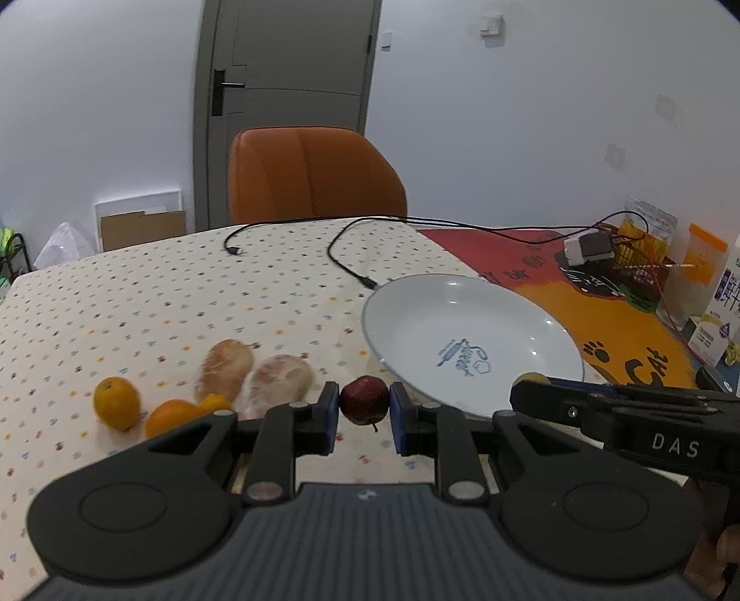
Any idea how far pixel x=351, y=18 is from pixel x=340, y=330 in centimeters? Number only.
178
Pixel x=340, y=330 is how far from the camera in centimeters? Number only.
33
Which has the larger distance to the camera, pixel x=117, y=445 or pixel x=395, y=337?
pixel x=395, y=337
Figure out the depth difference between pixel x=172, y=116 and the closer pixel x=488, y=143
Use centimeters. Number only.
21
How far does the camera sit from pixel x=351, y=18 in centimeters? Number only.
129
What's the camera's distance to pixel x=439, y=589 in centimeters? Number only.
4
